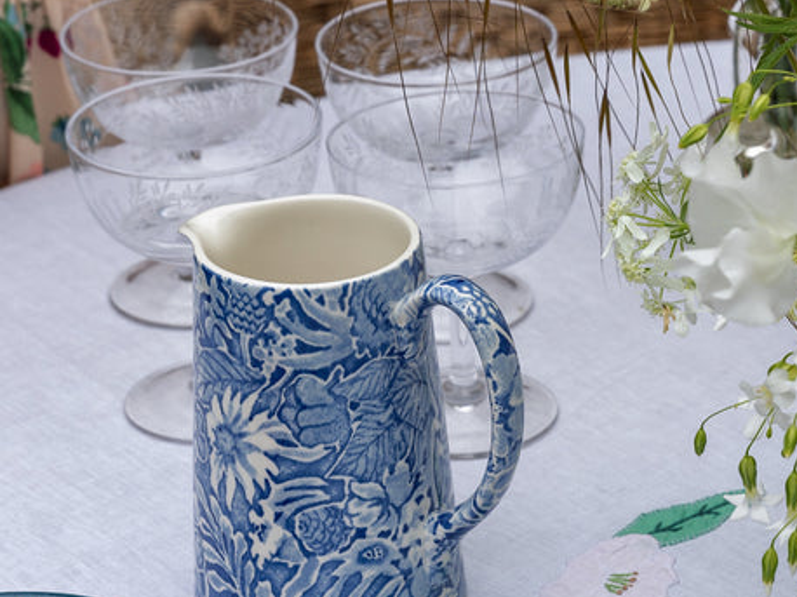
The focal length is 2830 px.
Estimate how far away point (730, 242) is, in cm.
81.7
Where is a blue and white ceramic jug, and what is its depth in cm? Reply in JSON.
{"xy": [329, 432], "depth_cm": 96.3}
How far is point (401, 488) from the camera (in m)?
0.983
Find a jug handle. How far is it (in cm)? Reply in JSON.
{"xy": [496, 394], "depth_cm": 97.4}
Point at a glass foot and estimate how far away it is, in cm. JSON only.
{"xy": [479, 422], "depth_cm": 114.8}
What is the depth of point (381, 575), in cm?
99.5
